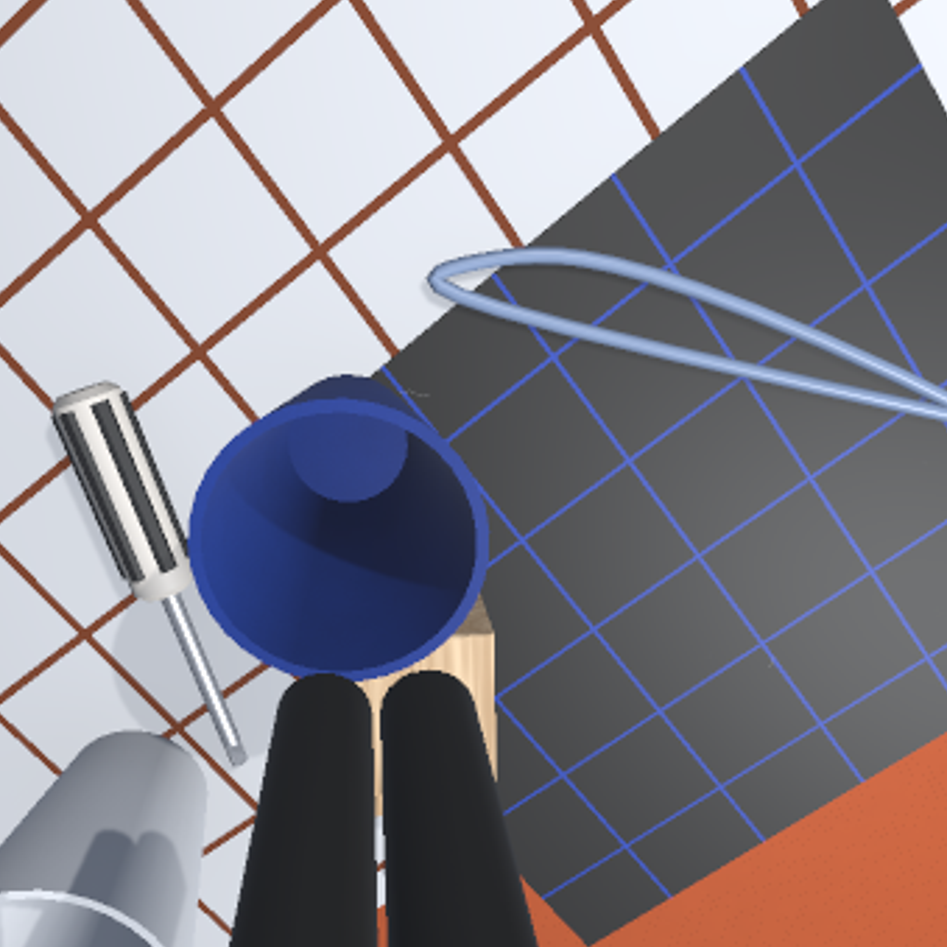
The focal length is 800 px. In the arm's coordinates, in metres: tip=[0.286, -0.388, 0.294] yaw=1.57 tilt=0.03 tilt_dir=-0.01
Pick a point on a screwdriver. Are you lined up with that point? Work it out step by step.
Screwdriver: pixel (138, 520)
Spot straight below the gripper: (368, 419)
Error right in the picture: about -0.080 m
Error up in the picture: about -0.030 m
Picture right, in the arm's axes = (cos(yaw), sin(yaw)) = (cos(1.57), sin(1.57)) = (0.001, 1.000)
Picture up, in the arm's axes = (-sin(yaw), cos(yaw)) = (-1.000, 0.001)
Move = error right * picture right + error up * picture up = -0.080 * (0.001, 1.000) + (-0.030) * (-1.000, 0.001) = (0.030, -0.080) m
Target = tip + move = (0.286, -0.388) + (0.030, -0.080) = (0.316, -0.468) m
Length of the move = sqrt(0.030^2 + (-0.080)^2) = 0.085 m
Lined up (within 0.02 m)? 0.085 >= 0.02, so no
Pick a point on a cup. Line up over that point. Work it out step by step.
Cup: pixel (339, 534)
Spot straight below the gripper: (368, 419)
Error right in the picture: about -0.010 m
Error up in the picture: about -0.033 m
Picture right, in the arm's axes = (cos(yaw), sin(yaw)) = (cos(1.57), sin(1.57)) = (0.001, 1.000)
Picture up, in the arm's axes = (-sin(yaw), cos(yaw)) = (-1.000, 0.001)
Move = error right * picture right + error up * picture up = -0.010 * (0.001, 1.000) + (-0.033) * (-1.000, 0.001) = (0.033, -0.010) m
Target = tip + move = (0.286, -0.388) + (0.033, -0.010) = (0.319, -0.398) m
Length of the move = sqrt(0.033^2 + (-0.010)^2) = 0.034 m
Lined up before the move (within 0.02 m)? 0.034 >= 0.02, so no
